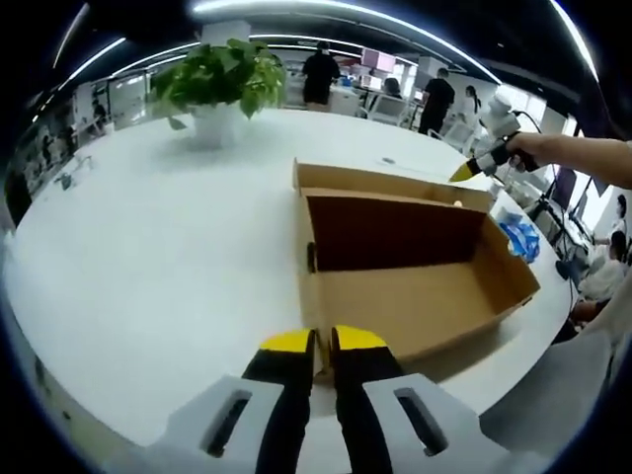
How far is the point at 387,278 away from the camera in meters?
0.249

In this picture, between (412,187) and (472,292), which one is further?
(412,187)

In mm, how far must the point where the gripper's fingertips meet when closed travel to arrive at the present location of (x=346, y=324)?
86

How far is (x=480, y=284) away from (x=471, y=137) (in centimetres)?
304.1

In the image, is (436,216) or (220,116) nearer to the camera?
(436,216)

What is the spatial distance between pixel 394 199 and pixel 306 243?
0.384ft

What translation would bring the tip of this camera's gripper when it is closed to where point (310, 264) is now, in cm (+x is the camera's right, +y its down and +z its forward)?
(-0.7, -3.0, 2.2)

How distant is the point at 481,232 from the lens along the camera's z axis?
268mm

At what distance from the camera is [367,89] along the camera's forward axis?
8.671 feet

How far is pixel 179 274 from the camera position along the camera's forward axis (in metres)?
0.204

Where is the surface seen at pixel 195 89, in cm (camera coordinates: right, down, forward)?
(-27.4, -31.0, 29.9)

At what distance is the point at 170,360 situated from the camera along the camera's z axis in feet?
0.433

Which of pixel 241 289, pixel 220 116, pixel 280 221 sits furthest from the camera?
pixel 220 116

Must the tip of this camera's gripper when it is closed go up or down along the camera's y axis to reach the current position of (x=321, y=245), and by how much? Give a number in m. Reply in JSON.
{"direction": "up", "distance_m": 0.039}

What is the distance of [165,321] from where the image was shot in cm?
15.9

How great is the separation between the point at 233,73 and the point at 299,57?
19.099 ft

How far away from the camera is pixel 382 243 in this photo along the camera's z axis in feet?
0.818

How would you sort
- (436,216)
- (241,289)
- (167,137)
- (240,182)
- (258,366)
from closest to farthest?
(258,366), (241,289), (436,216), (240,182), (167,137)

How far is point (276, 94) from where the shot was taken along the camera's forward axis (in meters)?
0.468

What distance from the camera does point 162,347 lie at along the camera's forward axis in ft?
0.454

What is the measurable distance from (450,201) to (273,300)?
359mm

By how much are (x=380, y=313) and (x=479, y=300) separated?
0.173 metres

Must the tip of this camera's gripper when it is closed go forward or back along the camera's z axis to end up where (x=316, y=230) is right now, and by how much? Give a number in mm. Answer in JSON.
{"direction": "forward", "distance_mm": 96}

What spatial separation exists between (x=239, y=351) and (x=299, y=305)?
0.079 meters

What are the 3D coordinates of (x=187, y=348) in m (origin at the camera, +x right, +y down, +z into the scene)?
(-0.132, 0.109, 0.148)

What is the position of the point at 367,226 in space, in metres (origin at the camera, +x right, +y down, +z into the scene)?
(0.050, -0.010, 0.231)
